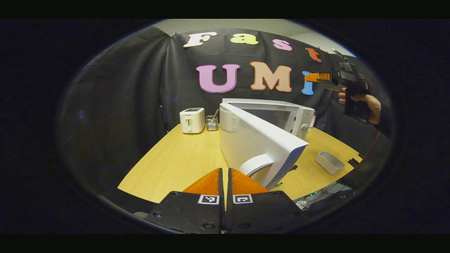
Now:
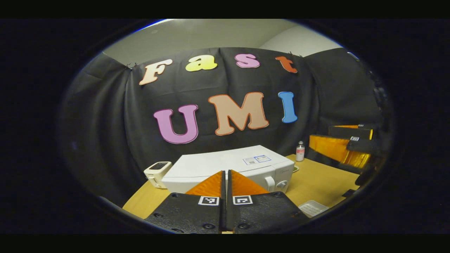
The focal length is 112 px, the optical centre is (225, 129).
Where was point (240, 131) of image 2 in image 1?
[269, 89]
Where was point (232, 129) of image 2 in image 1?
[264, 87]
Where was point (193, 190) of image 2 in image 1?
on the gripper
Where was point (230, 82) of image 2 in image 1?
[267, 55]
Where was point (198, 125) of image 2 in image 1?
[237, 79]
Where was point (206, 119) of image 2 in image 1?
[244, 77]
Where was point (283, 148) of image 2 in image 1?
hidden
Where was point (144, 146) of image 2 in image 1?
[181, 94]
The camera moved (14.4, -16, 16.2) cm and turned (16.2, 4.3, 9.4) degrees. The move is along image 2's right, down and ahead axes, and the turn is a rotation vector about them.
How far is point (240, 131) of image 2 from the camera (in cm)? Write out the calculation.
Match in image 1: (269, 89)
Lens distortion: too large to triangulate
Estimated depth ~ 70.5 cm
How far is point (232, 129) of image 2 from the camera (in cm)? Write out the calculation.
Match in image 1: (264, 87)
Lens distortion: too large to triangulate
Estimated depth ~ 69.3 cm
